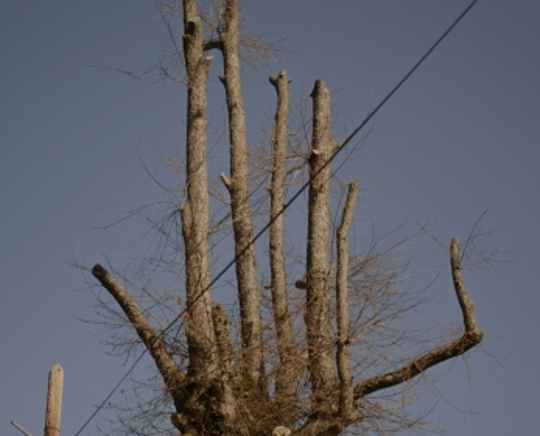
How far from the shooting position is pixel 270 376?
10.3 meters

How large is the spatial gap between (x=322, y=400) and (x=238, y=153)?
2.73 m

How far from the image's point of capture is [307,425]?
10002 millimetres

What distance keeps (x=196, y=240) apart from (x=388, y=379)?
2270mm

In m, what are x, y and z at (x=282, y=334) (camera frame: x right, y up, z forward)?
(0.12, -1.11, 10.49)

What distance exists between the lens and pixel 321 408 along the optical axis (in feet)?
32.9

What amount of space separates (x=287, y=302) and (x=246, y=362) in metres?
0.83

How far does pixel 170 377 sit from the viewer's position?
33.2ft

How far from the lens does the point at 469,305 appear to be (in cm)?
971

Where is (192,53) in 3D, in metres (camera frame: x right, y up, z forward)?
(-0.81, 1.71, 11.31)

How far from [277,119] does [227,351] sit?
2.65 m

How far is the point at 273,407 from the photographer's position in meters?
9.99

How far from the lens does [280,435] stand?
9902mm

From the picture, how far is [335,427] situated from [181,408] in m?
1.43

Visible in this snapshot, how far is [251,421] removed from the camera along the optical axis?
392 inches

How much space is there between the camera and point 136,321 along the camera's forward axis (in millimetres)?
10251

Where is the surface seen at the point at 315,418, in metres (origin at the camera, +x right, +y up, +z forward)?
(0.41, -1.84, 10.08)

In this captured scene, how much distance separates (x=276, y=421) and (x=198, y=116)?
3.19 meters
